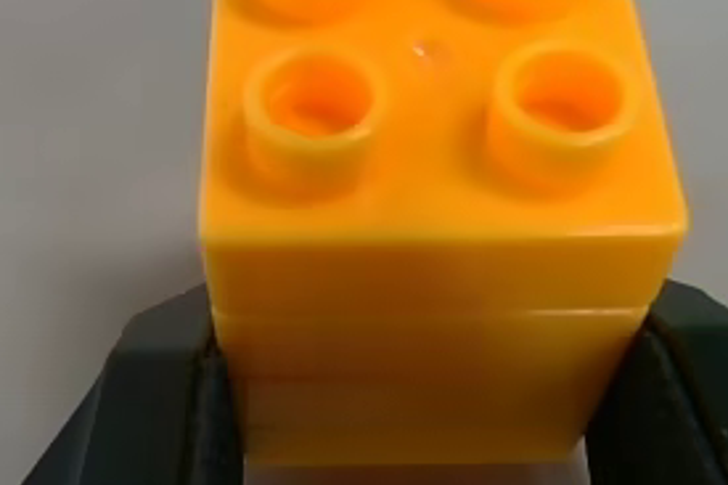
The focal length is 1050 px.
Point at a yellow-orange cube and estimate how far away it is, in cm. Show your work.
Position in the image: (438, 184)
Opposite edges: (201, 181), (677, 170)
Size in the image = √((677 − 201)² + (181 − 170)²) = 476 px
Real size ≈ 3.4 cm
Depth = focal length × real size ÷ size in the image = 1050 × 3.4 ÷ 476 = 7.5 cm
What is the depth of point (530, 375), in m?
0.083
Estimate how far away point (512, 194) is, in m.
0.073
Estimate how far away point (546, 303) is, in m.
0.076
